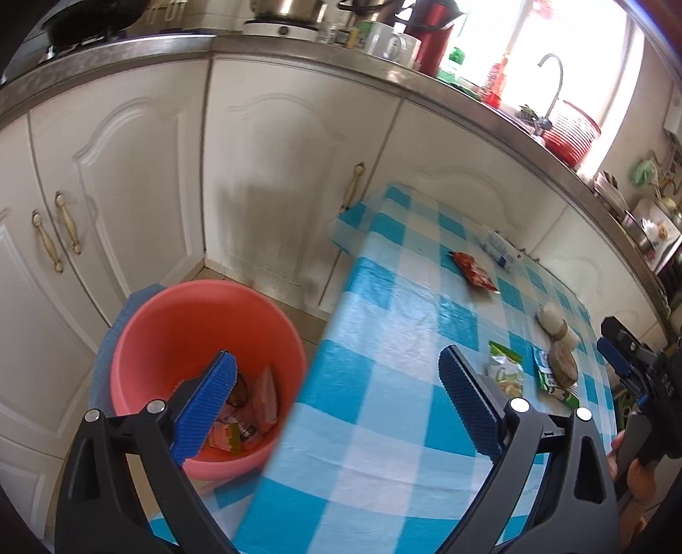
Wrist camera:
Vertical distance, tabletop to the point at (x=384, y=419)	0 millimeters
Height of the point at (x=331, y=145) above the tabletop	18 millimeters
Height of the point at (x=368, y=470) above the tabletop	0 millimeters
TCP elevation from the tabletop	59 millimeters
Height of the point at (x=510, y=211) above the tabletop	62 millimeters
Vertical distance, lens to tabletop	173 millimeters
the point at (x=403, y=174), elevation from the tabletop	19 millimeters
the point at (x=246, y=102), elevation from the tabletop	58 millimeters
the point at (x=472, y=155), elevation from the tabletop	119 millimeters
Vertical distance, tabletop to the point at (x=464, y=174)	78 millimeters
